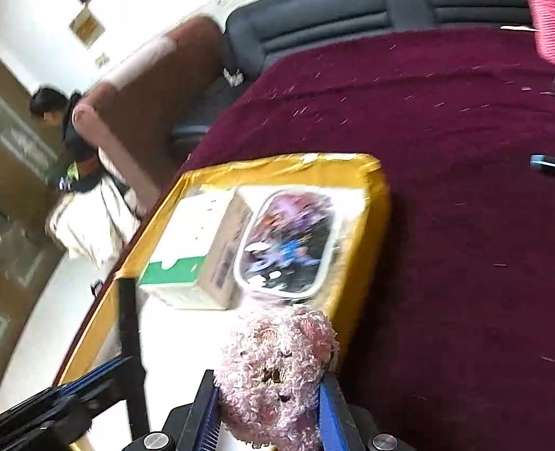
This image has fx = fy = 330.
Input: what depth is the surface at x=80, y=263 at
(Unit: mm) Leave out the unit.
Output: 2215
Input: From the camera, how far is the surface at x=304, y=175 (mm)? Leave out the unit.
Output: 293
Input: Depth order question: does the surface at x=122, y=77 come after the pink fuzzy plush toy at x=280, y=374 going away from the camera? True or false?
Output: True
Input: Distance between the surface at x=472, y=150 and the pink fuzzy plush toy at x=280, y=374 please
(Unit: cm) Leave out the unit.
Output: 27.8
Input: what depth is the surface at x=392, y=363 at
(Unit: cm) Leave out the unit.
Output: 17.7
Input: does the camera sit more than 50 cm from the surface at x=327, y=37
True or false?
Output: True
